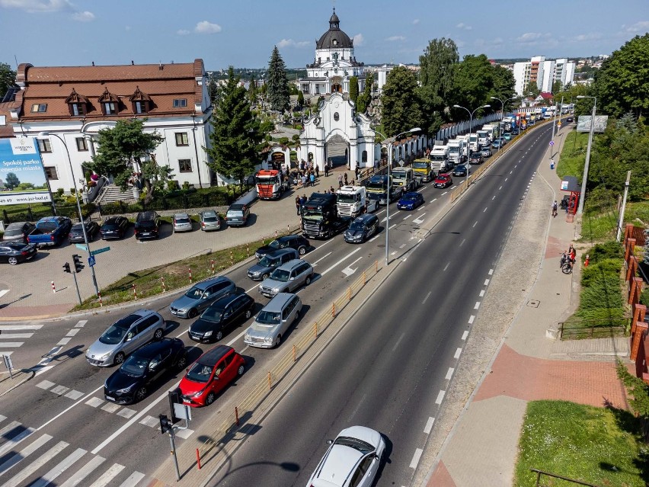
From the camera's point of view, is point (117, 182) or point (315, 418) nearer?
point (315, 418)

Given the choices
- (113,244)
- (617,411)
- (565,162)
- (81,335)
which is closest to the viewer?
(617,411)

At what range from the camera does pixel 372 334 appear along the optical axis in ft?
76.0

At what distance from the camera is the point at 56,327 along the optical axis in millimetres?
25719

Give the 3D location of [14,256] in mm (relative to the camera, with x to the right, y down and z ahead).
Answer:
(-24278, 1015, 34562)

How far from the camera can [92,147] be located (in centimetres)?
4988

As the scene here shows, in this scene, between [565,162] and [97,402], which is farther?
[565,162]

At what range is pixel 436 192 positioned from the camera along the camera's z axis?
176 feet

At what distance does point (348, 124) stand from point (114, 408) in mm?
45152

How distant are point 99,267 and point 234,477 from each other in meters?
24.9

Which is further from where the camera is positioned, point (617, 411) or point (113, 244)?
point (113, 244)

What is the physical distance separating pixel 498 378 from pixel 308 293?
12.5m

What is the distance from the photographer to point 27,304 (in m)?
28.7

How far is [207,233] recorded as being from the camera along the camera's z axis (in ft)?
132

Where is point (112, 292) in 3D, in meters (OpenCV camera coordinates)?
(-14.26, 3.28, 29.64)

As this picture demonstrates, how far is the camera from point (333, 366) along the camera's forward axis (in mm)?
20531

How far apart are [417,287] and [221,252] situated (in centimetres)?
1627

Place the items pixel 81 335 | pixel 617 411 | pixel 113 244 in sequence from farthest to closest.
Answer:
1. pixel 113 244
2. pixel 81 335
3. pixel 617 411

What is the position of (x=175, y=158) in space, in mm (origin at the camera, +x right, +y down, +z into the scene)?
(-17187, -9758, 50875)

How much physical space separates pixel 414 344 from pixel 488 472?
7889 mm

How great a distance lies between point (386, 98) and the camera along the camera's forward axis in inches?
2628

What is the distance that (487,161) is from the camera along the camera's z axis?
2694 inches

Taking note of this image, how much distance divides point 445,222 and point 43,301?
32989mm
